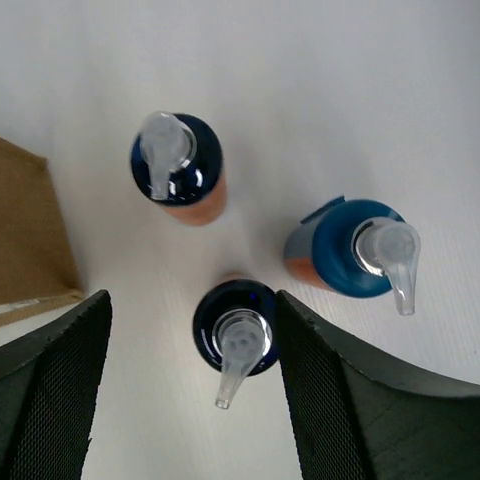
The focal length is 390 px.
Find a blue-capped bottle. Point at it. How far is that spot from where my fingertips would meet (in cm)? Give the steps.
Where the fingertips would meet: at (191, 296), depth ≈ 14.9 cm
Blue-capped bottle: at (355, 249), depth ≈ 19.6 cm
Forward = object depth - fingertip depth = 19.6 - 14.9 = 4.7 cm
Right of the fingertips ≈ 8.1 cm
Down from the fingertips ≈ -1.7 cm
Total distance = √(forward² + right² + down²) = √(4.7² + 8.1² + (-1.7)²) = 9.5 cm
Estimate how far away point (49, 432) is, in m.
0.087
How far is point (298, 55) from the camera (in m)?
0.363
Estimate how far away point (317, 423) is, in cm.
9.6
